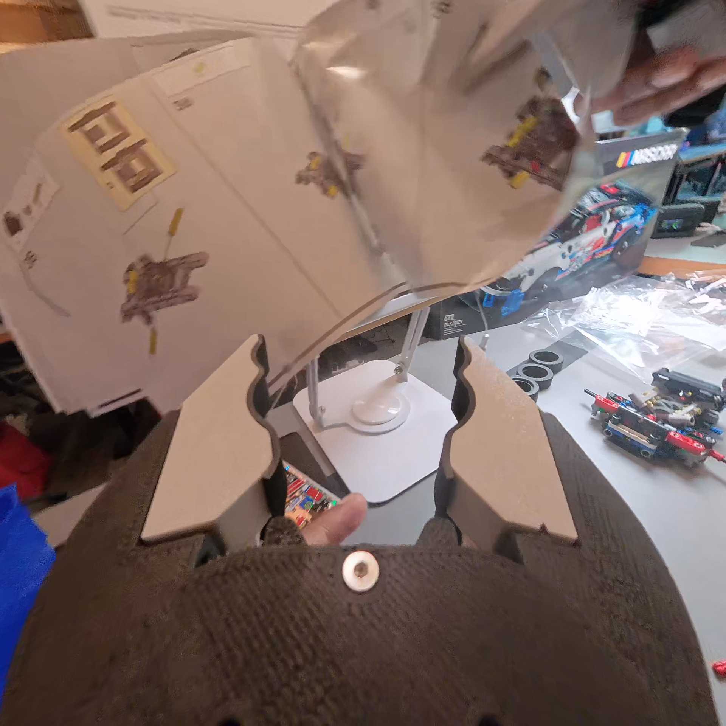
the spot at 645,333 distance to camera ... 410 mm.
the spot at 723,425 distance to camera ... 308 mm.
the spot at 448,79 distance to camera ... 167 mm.
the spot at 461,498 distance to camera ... 69 mm.
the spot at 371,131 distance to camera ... 186 mm.
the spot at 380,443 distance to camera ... 346 mm.
